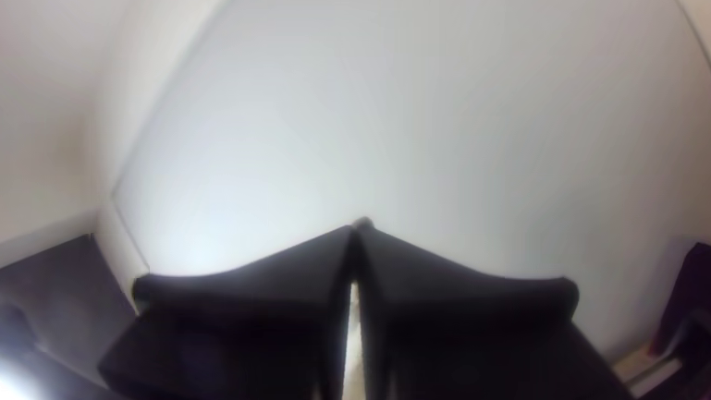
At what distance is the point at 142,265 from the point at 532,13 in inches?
64.22

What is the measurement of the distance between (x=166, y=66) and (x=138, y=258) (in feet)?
2.977

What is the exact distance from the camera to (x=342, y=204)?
68.9cm

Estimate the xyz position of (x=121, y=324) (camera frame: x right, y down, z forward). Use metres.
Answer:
(-1.323, 0.785, 1.358)

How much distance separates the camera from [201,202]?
0.872m

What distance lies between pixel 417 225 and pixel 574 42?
18.56 inches

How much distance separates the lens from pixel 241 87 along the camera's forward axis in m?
0.690

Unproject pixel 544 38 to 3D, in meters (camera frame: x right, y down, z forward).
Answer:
(0.338, -0.272, 0.435)

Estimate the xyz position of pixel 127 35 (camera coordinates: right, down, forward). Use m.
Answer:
(-0.790, -0.521, 0.763)

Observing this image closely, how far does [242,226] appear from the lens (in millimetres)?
833

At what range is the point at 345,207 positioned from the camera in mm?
688

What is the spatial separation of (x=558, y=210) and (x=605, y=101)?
0.737 ft

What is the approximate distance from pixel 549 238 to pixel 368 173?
39.5cm

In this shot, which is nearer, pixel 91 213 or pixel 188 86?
pixel 188 86

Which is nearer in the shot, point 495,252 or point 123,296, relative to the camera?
point 495,252

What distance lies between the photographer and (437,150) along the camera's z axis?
57.5 cm

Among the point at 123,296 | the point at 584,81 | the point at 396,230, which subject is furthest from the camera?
the point at 123,296

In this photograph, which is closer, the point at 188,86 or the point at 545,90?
the point at 545,90

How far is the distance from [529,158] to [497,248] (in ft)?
0.622

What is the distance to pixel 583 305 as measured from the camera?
0.549 metres

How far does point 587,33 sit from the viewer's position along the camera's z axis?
397mm

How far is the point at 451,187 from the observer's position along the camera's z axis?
58.7cm

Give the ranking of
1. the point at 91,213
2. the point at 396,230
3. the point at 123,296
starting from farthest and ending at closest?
1. the point at 123,296
2. the point at 91,213
3. the point at 396,230
